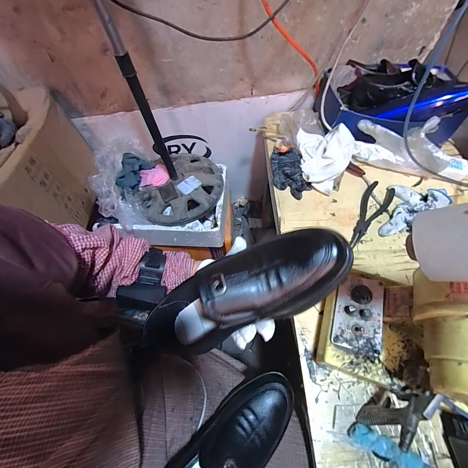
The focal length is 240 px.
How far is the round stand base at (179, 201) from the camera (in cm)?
77.1
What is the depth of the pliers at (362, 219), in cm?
55.1
